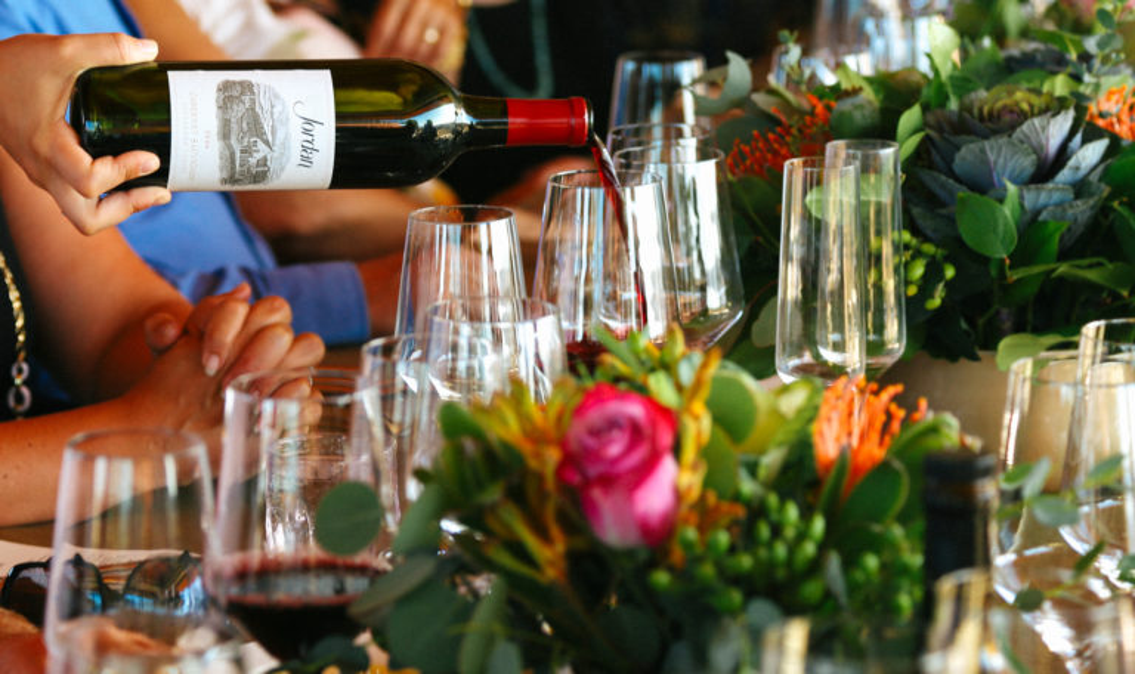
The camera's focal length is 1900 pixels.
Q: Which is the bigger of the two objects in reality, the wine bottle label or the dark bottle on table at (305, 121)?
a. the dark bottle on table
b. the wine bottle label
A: a
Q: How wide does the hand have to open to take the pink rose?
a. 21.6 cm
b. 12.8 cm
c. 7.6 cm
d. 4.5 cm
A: d
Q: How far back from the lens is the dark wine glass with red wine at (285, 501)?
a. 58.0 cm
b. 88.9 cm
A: b
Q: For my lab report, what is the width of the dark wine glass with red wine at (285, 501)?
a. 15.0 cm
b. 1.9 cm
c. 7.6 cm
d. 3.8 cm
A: c
